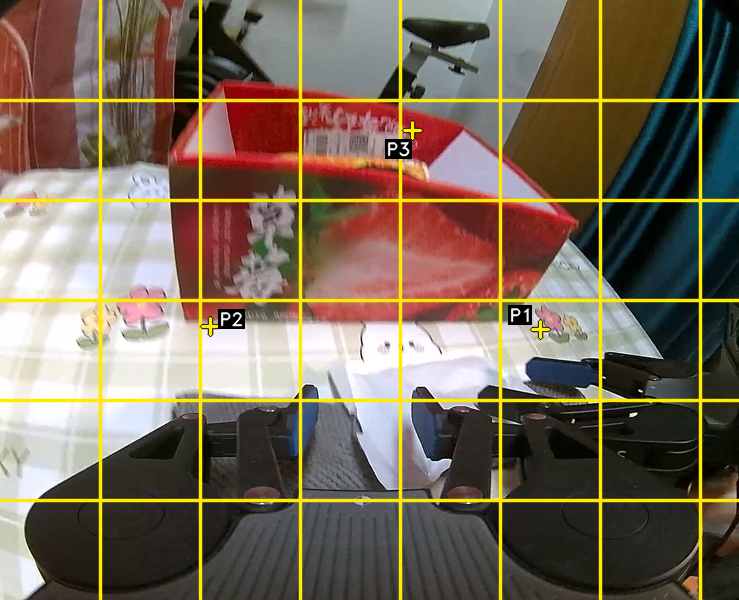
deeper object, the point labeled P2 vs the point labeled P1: The point labeled P1.
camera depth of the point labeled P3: 15.2 inches.
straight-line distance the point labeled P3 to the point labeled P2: 12.9 inches.
